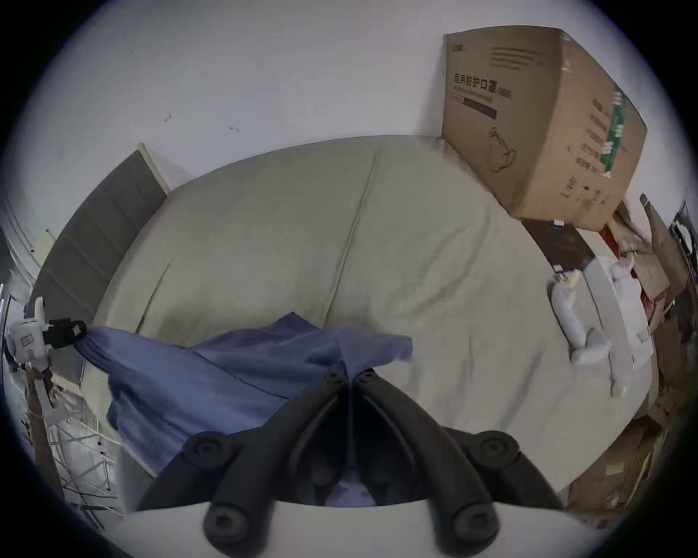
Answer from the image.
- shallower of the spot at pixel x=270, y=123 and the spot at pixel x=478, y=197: the spot at pixel x=478, y=197
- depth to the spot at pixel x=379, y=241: 37.7 centimeters
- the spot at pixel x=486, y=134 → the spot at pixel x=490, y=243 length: 37.1 centimeters
